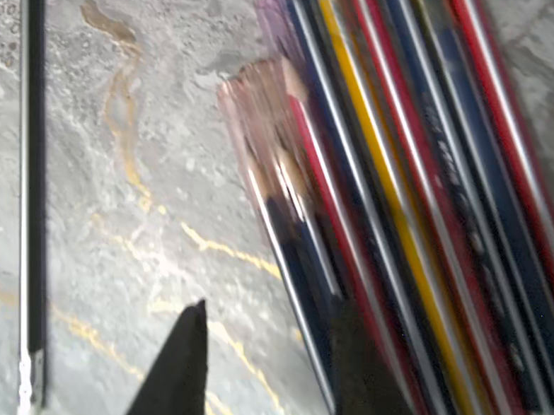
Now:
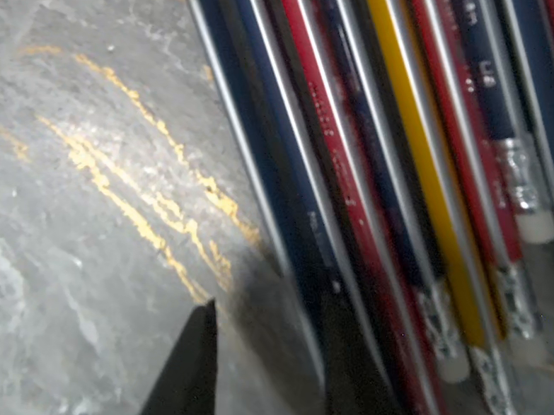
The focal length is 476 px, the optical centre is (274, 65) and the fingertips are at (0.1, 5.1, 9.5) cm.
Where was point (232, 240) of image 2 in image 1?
out of view
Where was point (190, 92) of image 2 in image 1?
[283, 348]
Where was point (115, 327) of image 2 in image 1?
out of view
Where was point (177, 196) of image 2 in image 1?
out of view
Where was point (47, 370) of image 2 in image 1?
out of view
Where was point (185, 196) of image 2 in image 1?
out of view
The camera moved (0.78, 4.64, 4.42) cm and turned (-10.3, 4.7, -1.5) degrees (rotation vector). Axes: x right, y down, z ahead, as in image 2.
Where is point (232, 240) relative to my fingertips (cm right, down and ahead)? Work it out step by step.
Match in image 1: out of view, so can't triangulate
Depth by eye ≈ 10.7 cm
Right of the camera ≈ -0.9 cm
Down from the camera ≈ 3.7 cm
From the fingertips = (right, down, depth) − fingertips = (-0.9, 3.7, 10.7) − (0.1, 5.1, 9.5) = (-1.0, -1.4, 1.2) cm
Is that point where the fingertips would close? no
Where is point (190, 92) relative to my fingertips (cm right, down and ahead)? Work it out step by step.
Match in image 1: (283, 348)
Lens distortion: small, but non-square pixels can throw off triangulation
Depth by eye ≈ 10.8 cm
Right of the camera = (x − centre x) × depth / focal length = (190 − 274) × 10.8 / 476 = -1.9 cm
Down from the camera = (y − centre y) × depth / focal length = (92 − 65) × 10.8 / 476 = 0.6 cm
From the fingertips = (right, down, depth) − fingertips = (-1.9, 0.6, 10.8) − (0.1, 5.1, 9.5) = (-2.0, -4.5, 1.3) cm
Is that point where the fingertips would close? no
